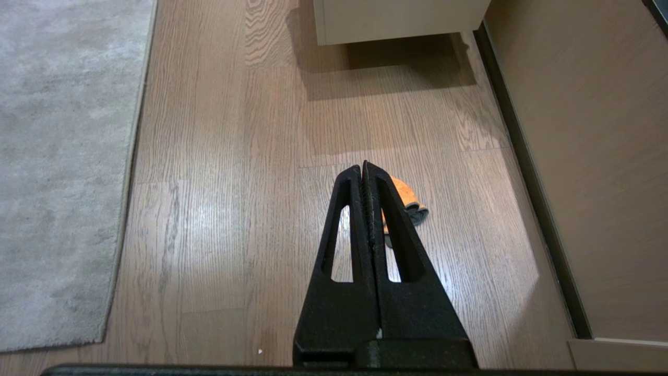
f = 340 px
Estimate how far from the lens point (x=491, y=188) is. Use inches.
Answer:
30.0 inches
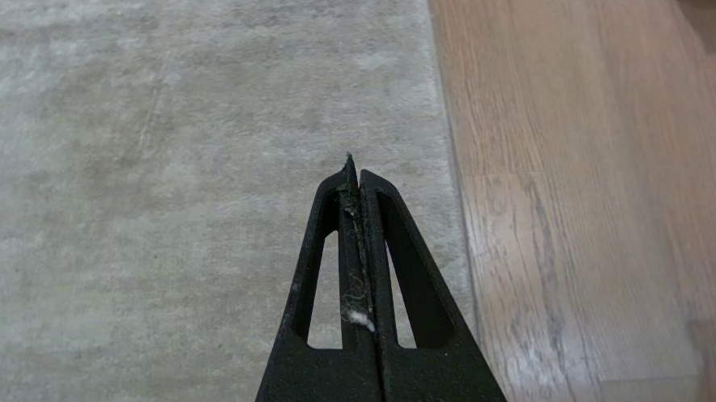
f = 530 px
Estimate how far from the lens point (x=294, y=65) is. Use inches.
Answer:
33.5 inches
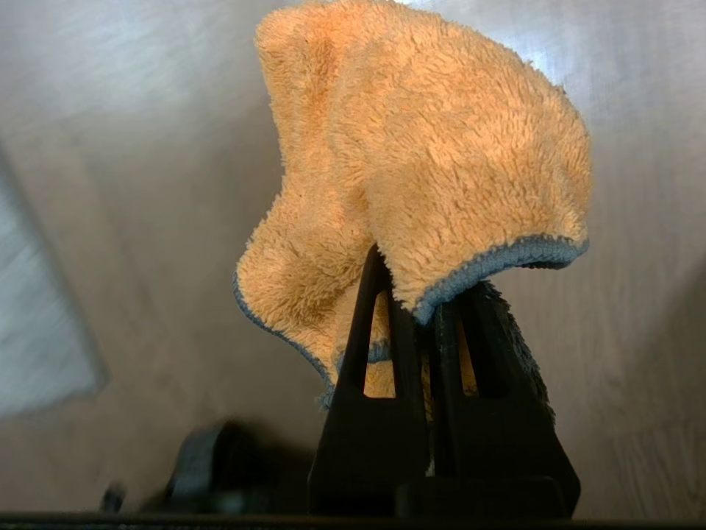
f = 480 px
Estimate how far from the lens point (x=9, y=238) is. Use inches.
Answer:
24.1 inches
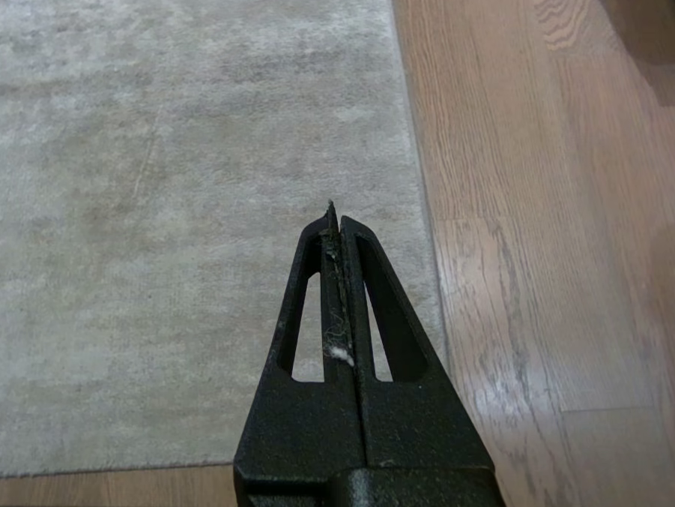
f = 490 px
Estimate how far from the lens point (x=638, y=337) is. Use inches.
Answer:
29.1 inches
